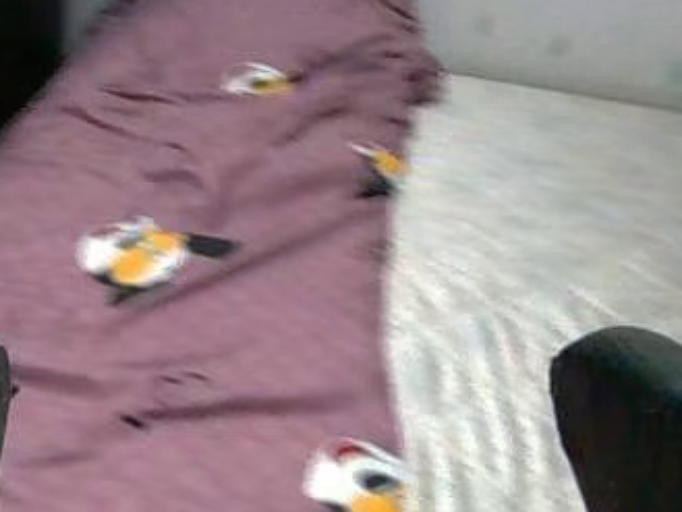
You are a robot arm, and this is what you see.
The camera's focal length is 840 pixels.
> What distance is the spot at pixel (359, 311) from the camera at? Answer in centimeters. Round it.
71 centimeters
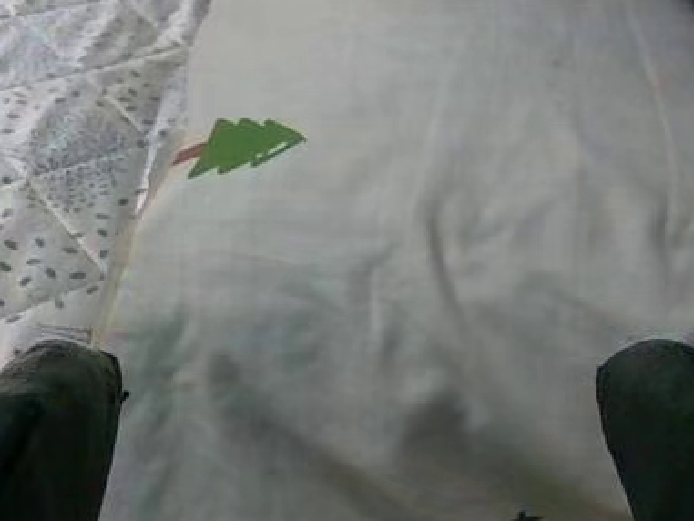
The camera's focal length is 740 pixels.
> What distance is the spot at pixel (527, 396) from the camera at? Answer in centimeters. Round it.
27 centimeters
